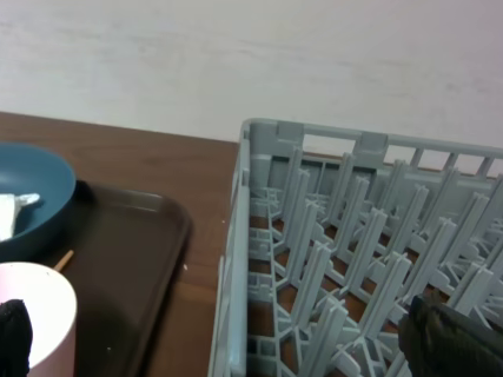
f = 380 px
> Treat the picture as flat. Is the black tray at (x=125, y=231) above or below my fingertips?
Above
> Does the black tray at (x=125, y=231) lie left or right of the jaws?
Left
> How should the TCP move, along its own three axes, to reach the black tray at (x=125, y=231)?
Left by 8.8 centimetres, down by 12.8 centimetres and forward by 26.7 centimetres
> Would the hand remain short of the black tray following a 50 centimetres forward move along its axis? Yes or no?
No
